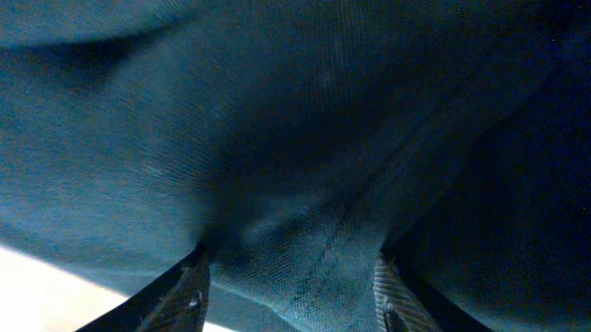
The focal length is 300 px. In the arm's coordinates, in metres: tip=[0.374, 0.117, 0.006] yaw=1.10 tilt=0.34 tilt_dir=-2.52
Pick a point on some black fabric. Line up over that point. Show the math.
Black fabric: at (257, 128)
Spot straight below the gripper: (294, 270)
Error right in the picture ≈ -0.013 m
Error up in the picture ≈ 0.045 m
Picture right, in the arm's axes = (cos(yaw), sin(yaw)) = (cos(1.10), sin(1.10)) = (0.454, 0.891)
Picture up, in the arm's axes = (-sin(yaw), cos(yaw)) = (-0.891, 0.454)
Move = error right × picture right + error up × picture up = -0.013 × (0.454, 0.891) + 0.045 × (-0.891, 0.454) = (-0.046, 0.009) m
Goal = tip + move = (0.374, 0.117) + (-0.046, 0.009) = (0.328, 0.126) m
Distance to move = √((-0.046)² + 0.009²) = 0.047 m
Already lined up (within 0.02 m)? 0.047 ≥ 0.02, so no
